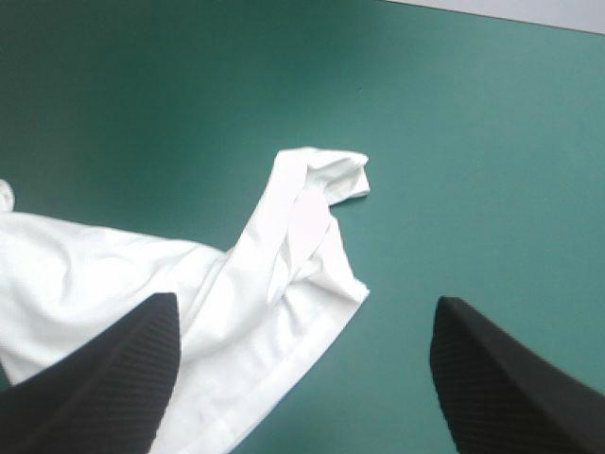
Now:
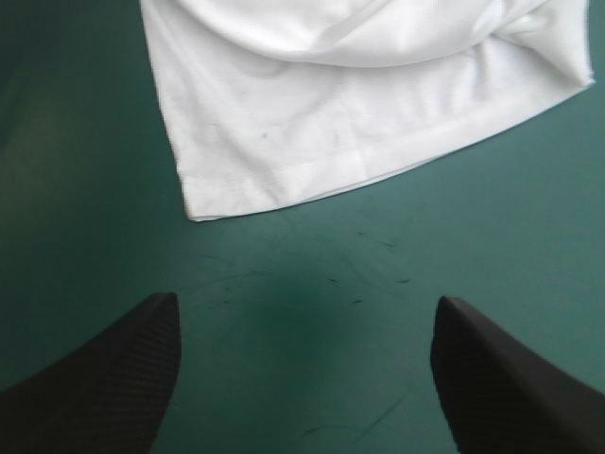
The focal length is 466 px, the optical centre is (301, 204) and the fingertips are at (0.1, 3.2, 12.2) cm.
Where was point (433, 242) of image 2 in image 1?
out of view
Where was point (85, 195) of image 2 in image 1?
out of view
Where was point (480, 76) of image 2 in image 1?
[292, 316]
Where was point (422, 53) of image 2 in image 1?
[238, 330]
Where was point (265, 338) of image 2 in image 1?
out of view
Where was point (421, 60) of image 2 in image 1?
[240, 333]
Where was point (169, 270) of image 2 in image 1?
out of view
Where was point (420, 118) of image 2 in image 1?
[260, 369]
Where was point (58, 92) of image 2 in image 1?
out of view
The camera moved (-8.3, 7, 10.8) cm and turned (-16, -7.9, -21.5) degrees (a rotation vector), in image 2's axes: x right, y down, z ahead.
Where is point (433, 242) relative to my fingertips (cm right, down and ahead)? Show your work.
Match in image 1: out of view, so can't triangulate
Depth ≈ 29.1 cm
Right of the camera = (x − centre x) × depth / focal length = (433 − 301) × 29.1 / 466 = 8.2 cm
Down from the camera = (y − centre y) × depth / focal length = (242 − 204) × 29.1 / 466 = 2.4 cm
Offset = (right, down, depth) − fingertips = (8.2, 2.4, 29.1) − (0.1, 3.2, 12.2) = (8.1, -0.8, 16.9) cm
Between the fingers? no
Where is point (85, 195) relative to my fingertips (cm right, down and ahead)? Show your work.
Match in image 1: out of view, so can't triangulate
Depth ≈ 29.2 cm
Right of the camera = (x − centre x) × depth / focal length = (85 − 301) × 29.2 / 466 = -13.5 cm
Down from the camera = (y − centre y) × depth / focal length = (195 − 204) × 29.2 / 466 = -0.6 cm
Offset = (right, down, depth) − fingertips = (-13.5, -0.6, 29.2) − (0.1, 3.2, 12.2) = (-13.6, -3.8, 17.0) cm
Between the fingers? no
